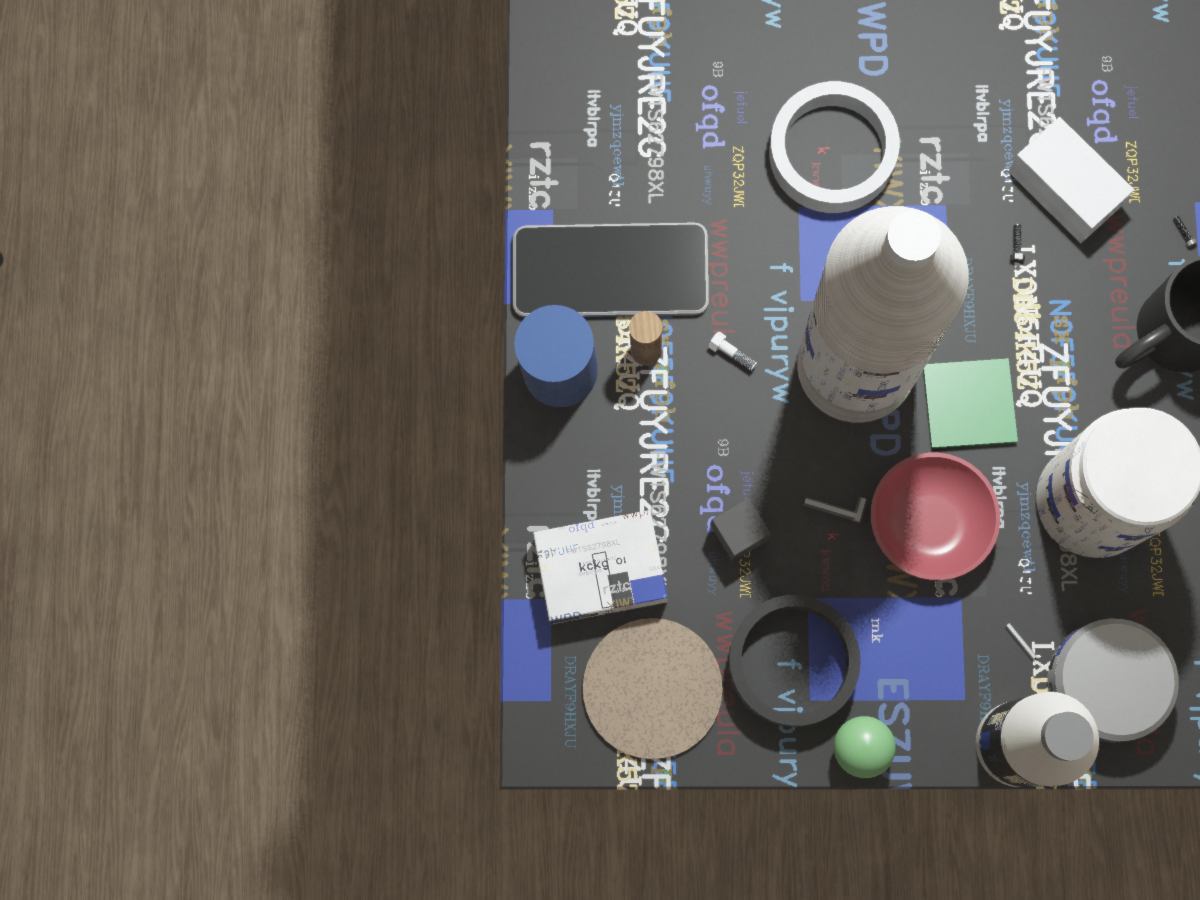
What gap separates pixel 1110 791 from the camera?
1982 millimetres

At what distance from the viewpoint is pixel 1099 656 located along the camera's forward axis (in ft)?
4.109

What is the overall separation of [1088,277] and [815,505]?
0.885 ft

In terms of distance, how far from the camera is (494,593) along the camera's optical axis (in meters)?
2.047

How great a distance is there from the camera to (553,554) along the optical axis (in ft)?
4.222

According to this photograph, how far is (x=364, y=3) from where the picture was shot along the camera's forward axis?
86.26 inches

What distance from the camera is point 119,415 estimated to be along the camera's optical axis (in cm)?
210.2

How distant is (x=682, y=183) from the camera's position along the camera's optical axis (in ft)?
4.480

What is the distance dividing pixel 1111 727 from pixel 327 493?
42.42 inches

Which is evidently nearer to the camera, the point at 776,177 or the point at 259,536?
the point at 776,177

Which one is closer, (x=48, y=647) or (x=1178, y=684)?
(x=1178, y=684)

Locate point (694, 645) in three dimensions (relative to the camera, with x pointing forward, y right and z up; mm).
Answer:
(1294, 68, -141)

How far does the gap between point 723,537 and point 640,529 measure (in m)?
0.060

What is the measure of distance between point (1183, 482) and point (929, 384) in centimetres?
21.9

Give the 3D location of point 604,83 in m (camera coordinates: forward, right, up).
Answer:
(1.383, 0.003, 0.282)

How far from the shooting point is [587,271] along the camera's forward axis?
1346 mm

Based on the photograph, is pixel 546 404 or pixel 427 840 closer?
pixel 546 404
